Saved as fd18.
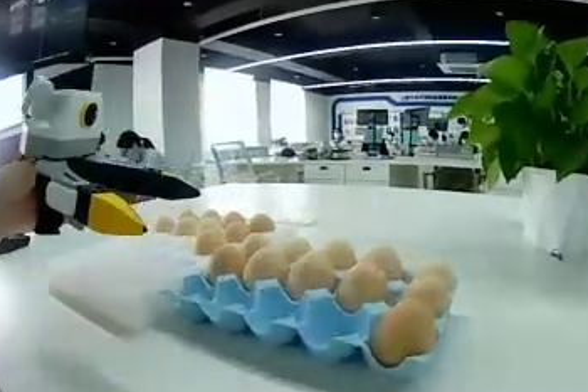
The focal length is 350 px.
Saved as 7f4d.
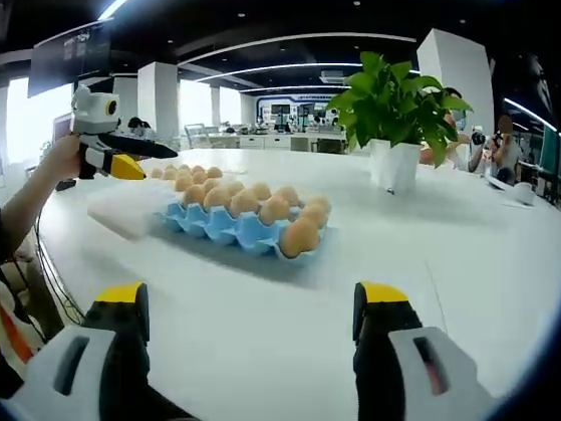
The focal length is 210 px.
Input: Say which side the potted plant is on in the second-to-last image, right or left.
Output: right
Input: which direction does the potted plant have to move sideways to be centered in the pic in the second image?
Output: left
